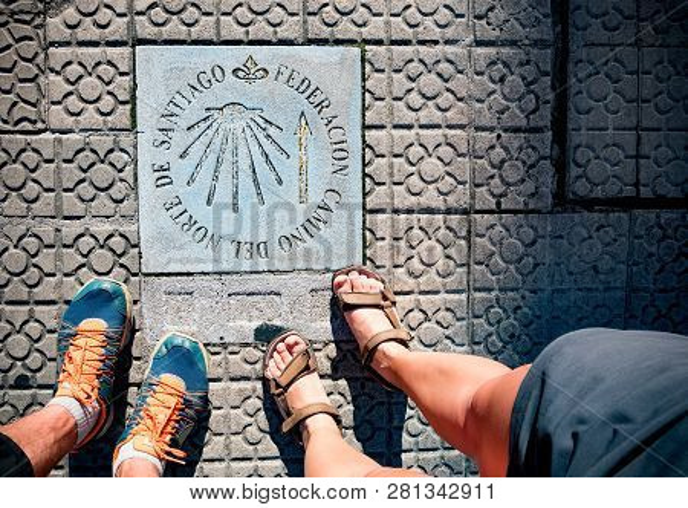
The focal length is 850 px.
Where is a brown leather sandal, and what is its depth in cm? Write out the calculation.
Pixel: (379, 303)
Opposite edges: (356, 267), (398, 389)
Size in the image = √((398 − 356)² + (389 − 267)²) = 129 px
True size ≈ 22.4 cm
Depth = focal length × true size ÷ size in the image = 850 × 22.4 ÷ 129 = 147.6 cm
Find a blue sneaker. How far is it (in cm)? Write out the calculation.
Pixel: (94, 346)
Opposite edges: (80, 446), (103, 279)
Size in the image = √((103 − 80)² + (446 − 279)²) = 169 px
True size ≈ 29.1 cm
Depth = focal length × true size ÷ size in the image = 850 × 29.1 ÷ 169 = 146.4 cm
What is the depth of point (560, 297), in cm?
154.3
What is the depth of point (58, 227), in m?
1.49
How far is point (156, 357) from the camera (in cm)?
149.3
